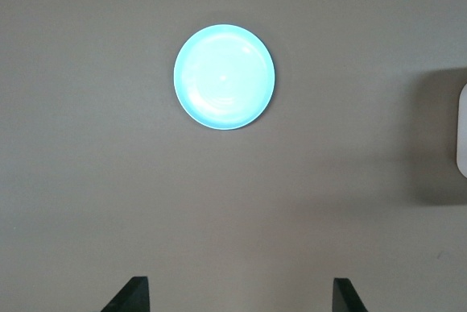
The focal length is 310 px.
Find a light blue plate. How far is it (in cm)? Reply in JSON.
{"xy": [224, 75], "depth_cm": 57.4}
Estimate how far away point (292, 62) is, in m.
0.573
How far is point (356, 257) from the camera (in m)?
0.632
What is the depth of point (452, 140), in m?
0.585
